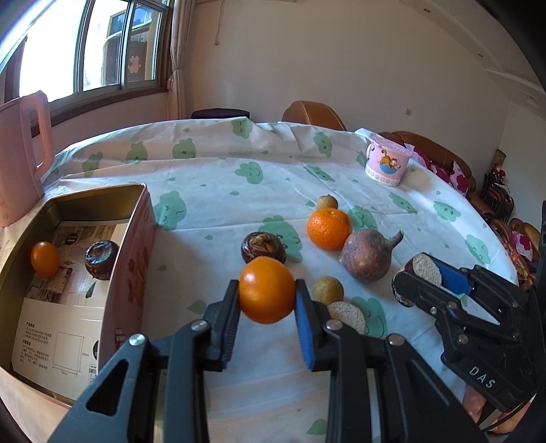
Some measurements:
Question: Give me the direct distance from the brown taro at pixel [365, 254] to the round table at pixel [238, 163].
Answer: ~0.260 m

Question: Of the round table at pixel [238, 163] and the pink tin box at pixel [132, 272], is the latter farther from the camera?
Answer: nope

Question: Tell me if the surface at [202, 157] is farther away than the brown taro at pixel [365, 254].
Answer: yep

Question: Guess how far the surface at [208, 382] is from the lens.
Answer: The surface at [208, 382] sits about 0.099 m away.

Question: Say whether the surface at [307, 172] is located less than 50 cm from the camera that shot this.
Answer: yep

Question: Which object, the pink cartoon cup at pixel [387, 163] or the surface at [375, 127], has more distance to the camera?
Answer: The farther one is the surface at [375, 127].

